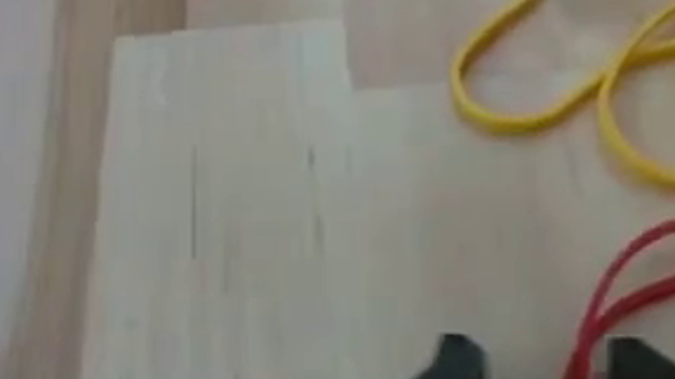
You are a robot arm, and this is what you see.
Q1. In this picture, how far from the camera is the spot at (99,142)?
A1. Close to 5.4 inches.

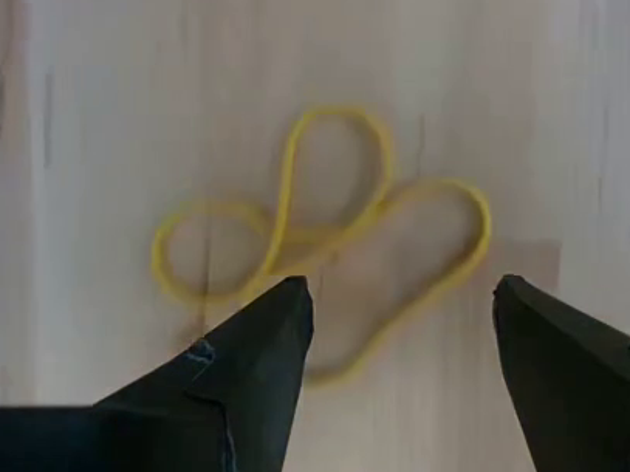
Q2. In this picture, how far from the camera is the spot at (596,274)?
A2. Close to 4.8 inches.

